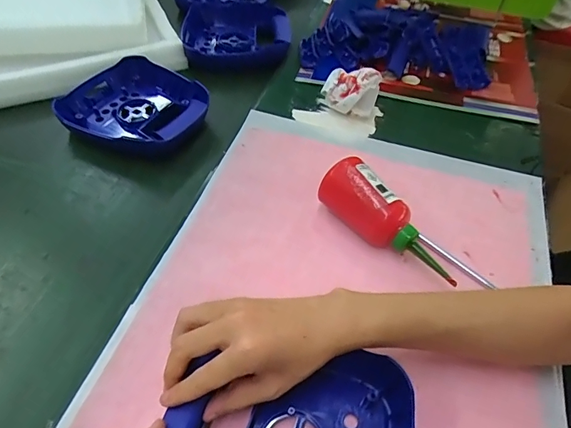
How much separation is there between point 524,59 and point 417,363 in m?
0.619

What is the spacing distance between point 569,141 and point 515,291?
969 mm

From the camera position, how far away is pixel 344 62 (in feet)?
2.214

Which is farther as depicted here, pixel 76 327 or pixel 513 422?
pixel 76 327

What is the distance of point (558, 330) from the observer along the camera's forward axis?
344mm

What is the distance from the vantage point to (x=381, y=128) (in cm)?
59.5

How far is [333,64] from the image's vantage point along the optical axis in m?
0.674

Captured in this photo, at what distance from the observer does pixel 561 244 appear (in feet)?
3.583

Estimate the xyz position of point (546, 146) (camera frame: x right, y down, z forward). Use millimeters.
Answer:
(715, -186, 1144)

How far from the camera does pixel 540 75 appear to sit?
3.655 ft

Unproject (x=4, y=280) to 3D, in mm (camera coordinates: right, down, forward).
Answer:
(-290, 69, 432)

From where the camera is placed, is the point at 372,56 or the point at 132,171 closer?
the point at 132,171

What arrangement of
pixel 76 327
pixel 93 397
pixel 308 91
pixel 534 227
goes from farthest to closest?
pixel 308 91
pixel 534 227
pixel 76 327
pixel 93 397

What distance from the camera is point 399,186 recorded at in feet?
1.741

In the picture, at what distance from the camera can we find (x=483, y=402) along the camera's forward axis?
0.370 metres

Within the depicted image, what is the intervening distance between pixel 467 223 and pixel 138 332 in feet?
1.253

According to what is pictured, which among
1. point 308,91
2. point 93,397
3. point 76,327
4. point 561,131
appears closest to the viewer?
point 93,397

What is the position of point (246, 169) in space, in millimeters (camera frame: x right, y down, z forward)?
(-49, -57, 533)

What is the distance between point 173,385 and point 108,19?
0.604m

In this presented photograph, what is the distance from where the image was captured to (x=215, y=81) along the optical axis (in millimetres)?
670

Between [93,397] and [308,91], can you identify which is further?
[308,91]

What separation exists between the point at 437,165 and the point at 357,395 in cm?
32.4

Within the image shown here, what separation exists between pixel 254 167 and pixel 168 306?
0.211 meters
